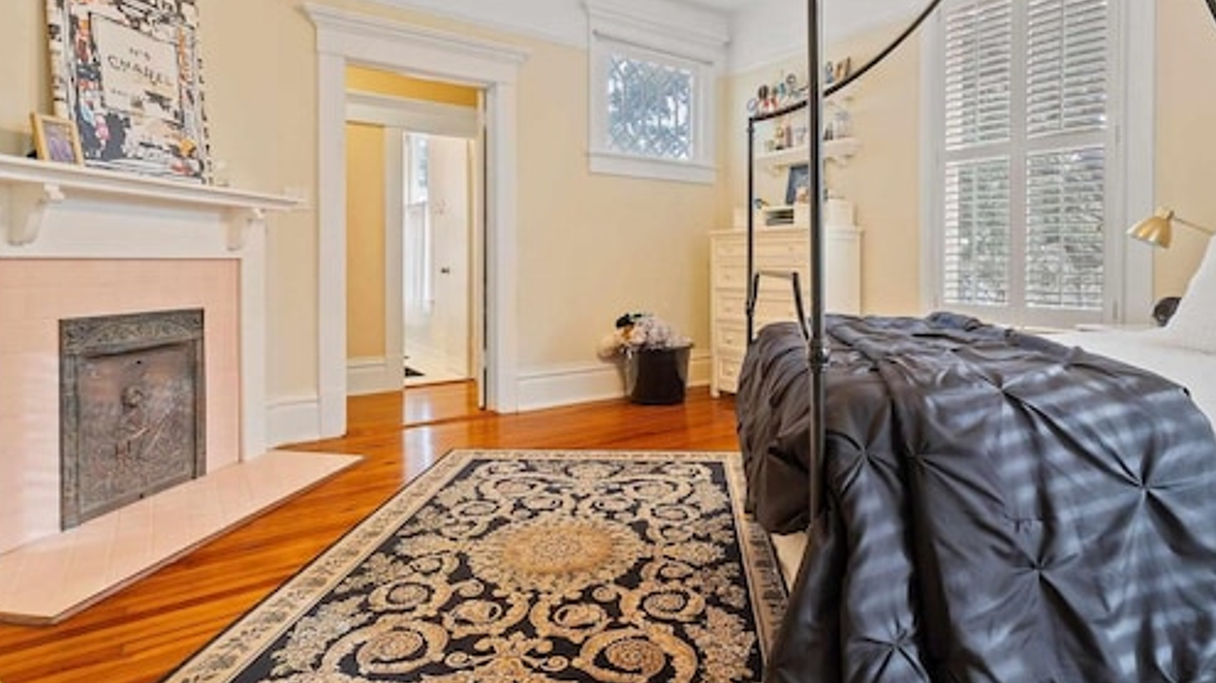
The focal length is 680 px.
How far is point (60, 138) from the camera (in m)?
2.312
